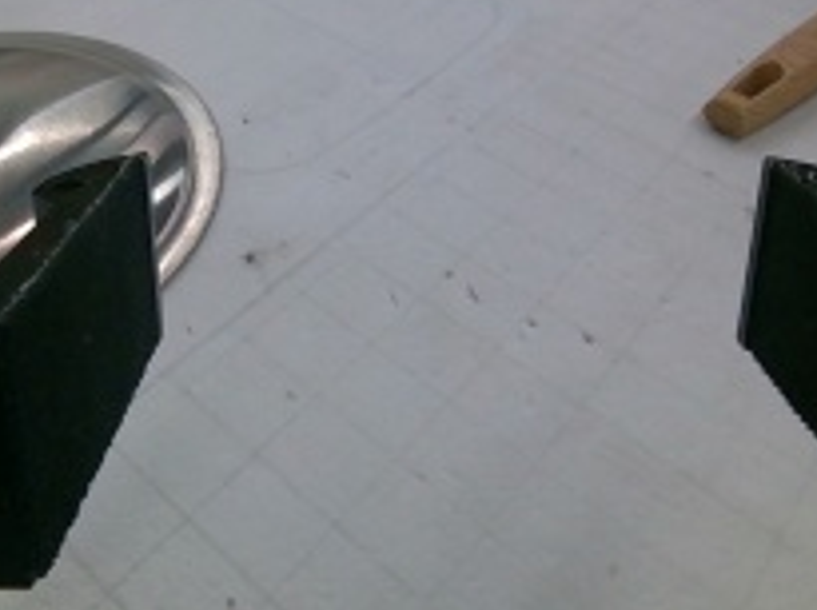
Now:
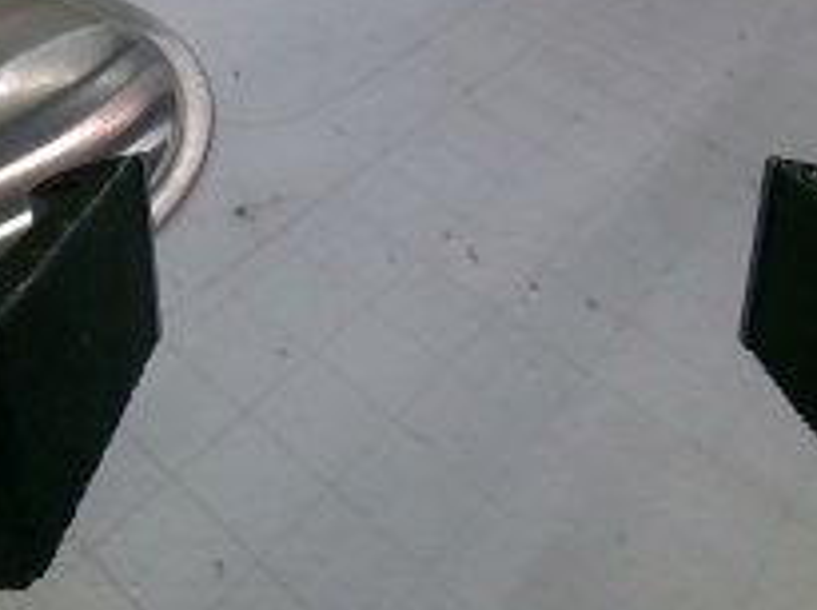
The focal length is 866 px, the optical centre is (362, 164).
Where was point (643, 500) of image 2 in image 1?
[636, 531]
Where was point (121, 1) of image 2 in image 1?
[135, 54]
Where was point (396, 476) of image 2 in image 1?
[397, 513]
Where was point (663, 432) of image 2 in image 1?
[656, 463]
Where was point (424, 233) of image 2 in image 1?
[425, 272]
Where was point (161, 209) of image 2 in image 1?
[173, 259]
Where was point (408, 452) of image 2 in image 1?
[409, 489]
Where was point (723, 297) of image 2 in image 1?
[717, 327]
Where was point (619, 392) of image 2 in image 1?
[613, 425]
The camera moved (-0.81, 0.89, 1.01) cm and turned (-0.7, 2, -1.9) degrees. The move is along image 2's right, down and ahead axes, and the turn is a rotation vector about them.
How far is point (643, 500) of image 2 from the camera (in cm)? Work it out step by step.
Same point in image 1: (636, 531)
Lens distortion: small
With the camera's turn undone = (636, 531) rotated by (0.7, -2, 1.9) degrees = (590, 523)
Shift in x = 590 - 643 = -53 px
Pixels from centre = 590 - 362 = 228 px
Depth = (focal length × move right - pixels from centre × move ahead) / shift = (866 × (-0.81) - 228 × 1.01) / (-53) = (-701.46 - 230.28) / (-53) = -931.74 / (-53) = 17.6 cm
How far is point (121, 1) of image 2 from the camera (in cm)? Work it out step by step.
Same point in image 1: (135, 54)
Lens distortion: small
With the camera's turn undone = (135, 54) rotated by (0.7, -2, 1.9) degrees = (106, 34)
Shift in y = 34 - 1 = 33 px
Pixels from centre = 34 - 164 = -130 px
Depth = (focal length × move down - pixels from centre × move ahead) / shift = (866 × 0.89 - (-130) × 1.01) / 33 = (770.74 - (-131.3)) / 33 = 902.04 / 33 = 27.3 cm
